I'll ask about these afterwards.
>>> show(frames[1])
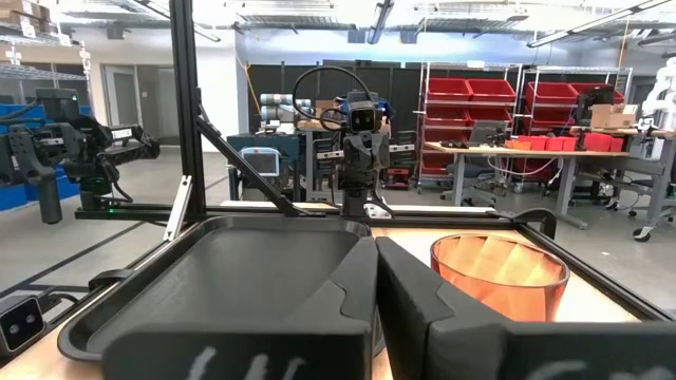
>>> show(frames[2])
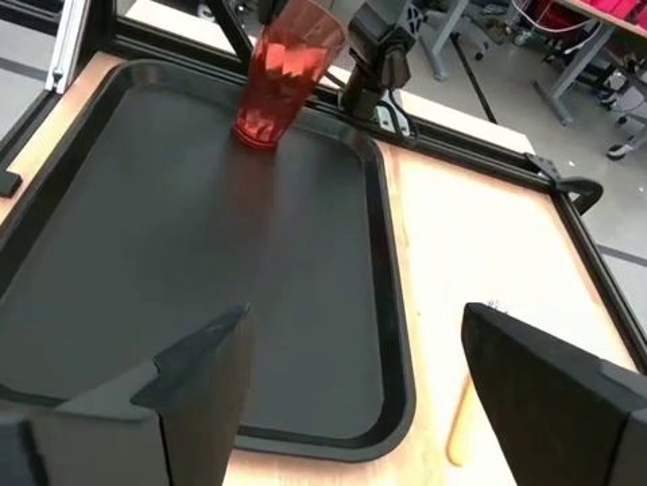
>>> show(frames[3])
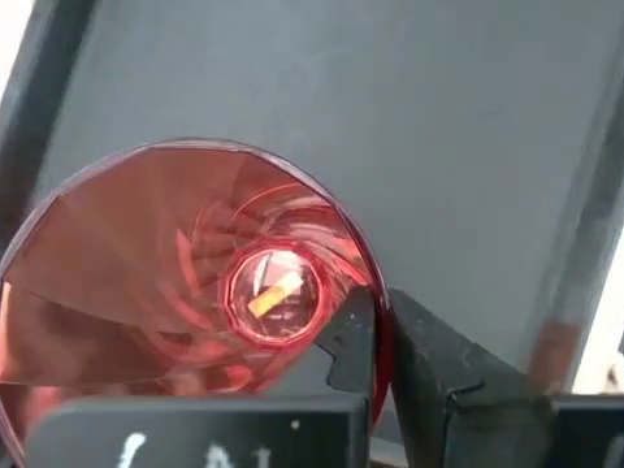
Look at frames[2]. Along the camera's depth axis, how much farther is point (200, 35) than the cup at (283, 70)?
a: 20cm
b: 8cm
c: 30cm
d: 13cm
a

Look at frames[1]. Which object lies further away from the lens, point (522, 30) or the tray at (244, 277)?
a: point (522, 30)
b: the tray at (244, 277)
a

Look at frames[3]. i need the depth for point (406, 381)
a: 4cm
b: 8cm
b

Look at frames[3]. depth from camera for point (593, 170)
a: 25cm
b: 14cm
a

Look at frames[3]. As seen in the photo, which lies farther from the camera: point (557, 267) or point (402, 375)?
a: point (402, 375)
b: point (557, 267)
b

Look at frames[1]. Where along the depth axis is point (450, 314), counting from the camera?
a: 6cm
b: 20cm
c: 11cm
a

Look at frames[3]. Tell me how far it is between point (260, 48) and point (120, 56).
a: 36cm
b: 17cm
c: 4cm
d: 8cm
d

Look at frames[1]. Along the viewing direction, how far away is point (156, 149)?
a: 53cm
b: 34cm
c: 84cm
c

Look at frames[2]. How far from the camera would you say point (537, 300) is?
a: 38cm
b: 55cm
b

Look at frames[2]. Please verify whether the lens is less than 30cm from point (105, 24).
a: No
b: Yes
a

